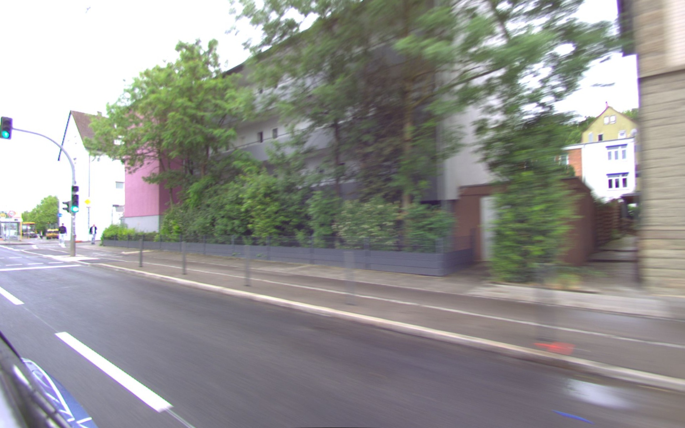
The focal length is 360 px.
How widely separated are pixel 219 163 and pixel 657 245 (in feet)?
58.8

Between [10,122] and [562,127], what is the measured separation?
71.7ft

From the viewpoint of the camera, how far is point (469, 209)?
1233cm

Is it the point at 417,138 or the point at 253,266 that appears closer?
the point at 417,138

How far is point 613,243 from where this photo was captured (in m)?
15.6

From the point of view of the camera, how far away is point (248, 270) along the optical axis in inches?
483

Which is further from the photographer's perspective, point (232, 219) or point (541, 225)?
point (232, 219)

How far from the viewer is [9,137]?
16.5m

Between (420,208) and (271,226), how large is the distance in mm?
7006

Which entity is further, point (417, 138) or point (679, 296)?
point (417, 138)

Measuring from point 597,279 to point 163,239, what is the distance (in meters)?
21.0

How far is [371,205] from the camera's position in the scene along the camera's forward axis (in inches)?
459

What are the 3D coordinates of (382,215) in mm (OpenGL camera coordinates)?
(1457, -79, -11339)

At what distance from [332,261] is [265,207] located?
14.6ft

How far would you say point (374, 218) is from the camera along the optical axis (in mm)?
11484

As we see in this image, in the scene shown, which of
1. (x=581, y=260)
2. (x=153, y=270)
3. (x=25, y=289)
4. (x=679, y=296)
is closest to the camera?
(x=679, y=296)

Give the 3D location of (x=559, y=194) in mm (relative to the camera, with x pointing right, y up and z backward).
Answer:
(4981, 408, -7969)

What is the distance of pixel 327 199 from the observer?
13.6 m

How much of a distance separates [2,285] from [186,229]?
10.9 meters

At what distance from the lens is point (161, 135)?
58.4ft

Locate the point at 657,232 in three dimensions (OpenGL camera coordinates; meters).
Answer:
(6.53, -0.38, -7.26)

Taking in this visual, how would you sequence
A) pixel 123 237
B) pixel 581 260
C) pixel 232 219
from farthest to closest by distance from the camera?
pixel 123 237
pixel 232 219
pixel 581 260

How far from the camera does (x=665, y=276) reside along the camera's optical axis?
23.5 ft
